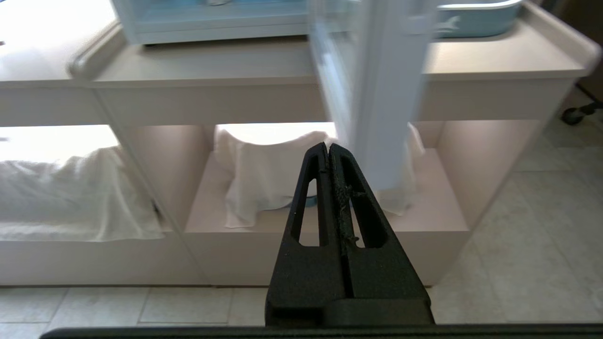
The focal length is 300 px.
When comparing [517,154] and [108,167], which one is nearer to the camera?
[517,154]

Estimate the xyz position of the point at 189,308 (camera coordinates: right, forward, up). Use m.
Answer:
(-0.415, 1.124, -0.507)

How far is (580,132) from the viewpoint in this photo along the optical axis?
5.358ft

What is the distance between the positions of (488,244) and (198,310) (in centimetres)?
117.1

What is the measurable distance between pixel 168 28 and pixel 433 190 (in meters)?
0.829

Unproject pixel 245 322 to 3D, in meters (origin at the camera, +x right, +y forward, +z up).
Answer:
(-0.199, 1.072, -0.532)

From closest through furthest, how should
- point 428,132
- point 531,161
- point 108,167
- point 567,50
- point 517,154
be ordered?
point 567,50 → point 517,154 → point 108,167 → point 428,132 → point 531,161

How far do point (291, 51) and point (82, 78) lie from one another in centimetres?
36.0

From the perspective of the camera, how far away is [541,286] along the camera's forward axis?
1.154 metres

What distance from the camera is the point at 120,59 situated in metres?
0.567

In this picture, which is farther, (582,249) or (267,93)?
(582,249)

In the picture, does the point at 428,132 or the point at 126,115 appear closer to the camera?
the point at 126,115

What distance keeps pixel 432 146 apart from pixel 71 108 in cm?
101.9

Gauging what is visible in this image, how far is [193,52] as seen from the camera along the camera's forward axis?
1.864 feet

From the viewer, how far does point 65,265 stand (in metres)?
1.031

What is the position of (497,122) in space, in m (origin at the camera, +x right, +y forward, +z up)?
(0.457, 0.716, 0.112)

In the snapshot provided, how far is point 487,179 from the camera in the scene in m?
0.767

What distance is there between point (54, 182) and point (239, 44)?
2.284 feet

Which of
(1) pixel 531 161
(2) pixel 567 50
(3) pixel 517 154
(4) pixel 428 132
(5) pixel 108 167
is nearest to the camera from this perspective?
(2) pixel 567 50

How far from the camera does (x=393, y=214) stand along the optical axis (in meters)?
0.897

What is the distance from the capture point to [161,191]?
2.517 feet

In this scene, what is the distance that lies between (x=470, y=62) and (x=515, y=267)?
1041mm

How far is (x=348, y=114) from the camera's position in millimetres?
262
